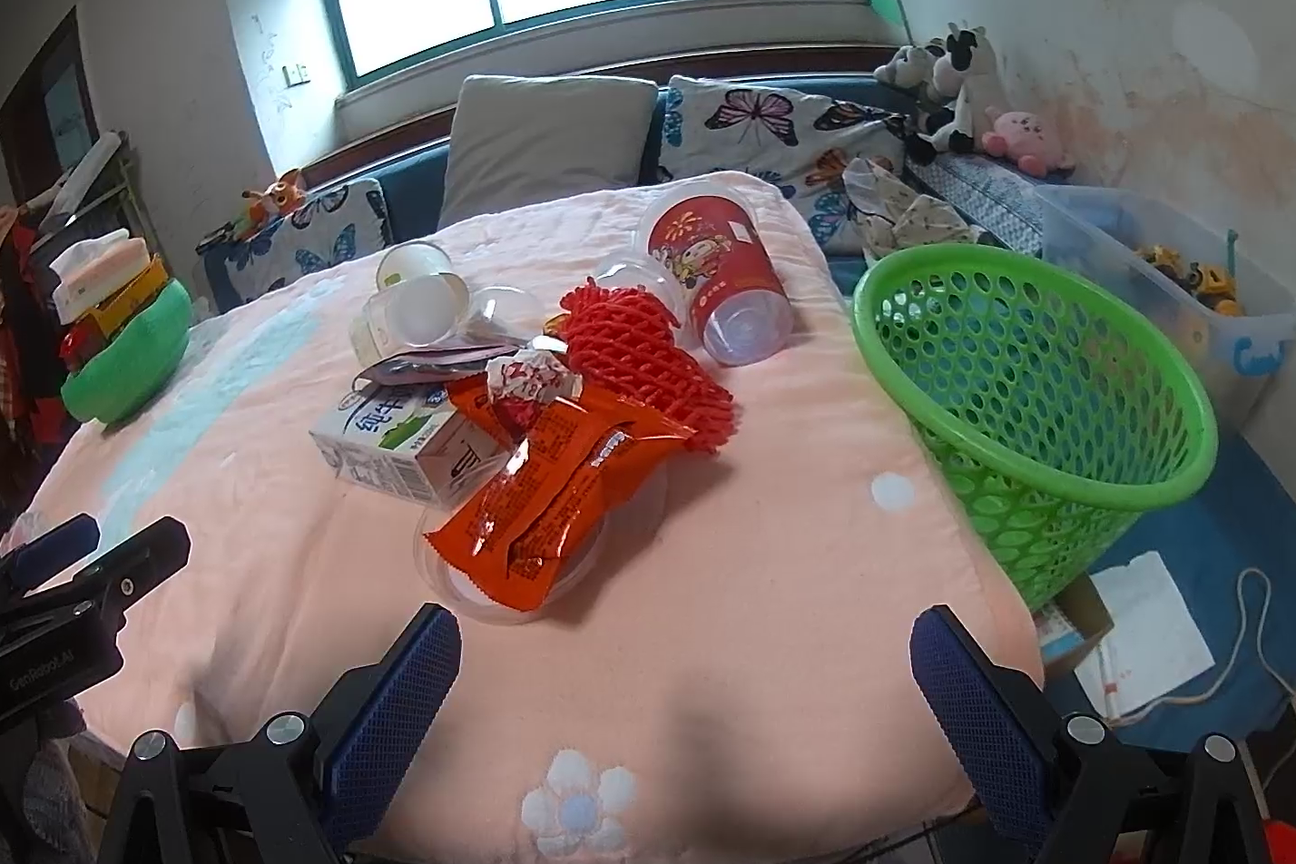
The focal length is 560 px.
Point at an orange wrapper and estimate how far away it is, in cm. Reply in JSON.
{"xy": [592, 450], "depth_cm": 22.9}
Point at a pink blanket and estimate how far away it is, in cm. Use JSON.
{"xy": [718, 708], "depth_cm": 18.4}
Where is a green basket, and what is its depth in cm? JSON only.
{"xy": [1061, 417], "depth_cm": 41.7}
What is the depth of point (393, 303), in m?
0.28
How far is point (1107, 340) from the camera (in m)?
0.35
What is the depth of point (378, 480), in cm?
28.3
